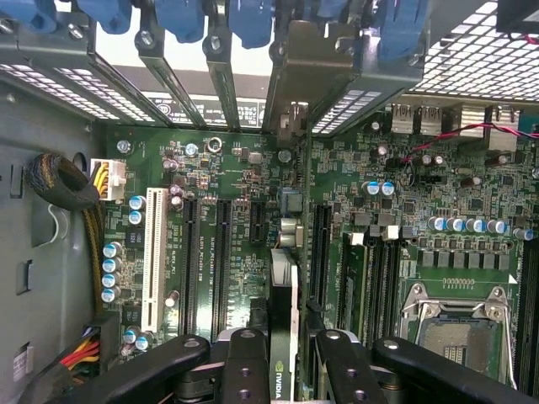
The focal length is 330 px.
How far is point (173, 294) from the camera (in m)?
0.204
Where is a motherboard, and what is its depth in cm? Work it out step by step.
Location: (416, 236)
Endpoints: (106, 226), (524, 253)
Apparent size = √((524 - 106)² + (253 - 226)²) = 419 px
Physical size ≈ 27.4 cm
Distance from the camera = focal length · physical size / apparent size = 330 · 27.4 / 419 = 21.6 cm
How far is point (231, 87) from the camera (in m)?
0.127
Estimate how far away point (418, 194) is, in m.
0.216
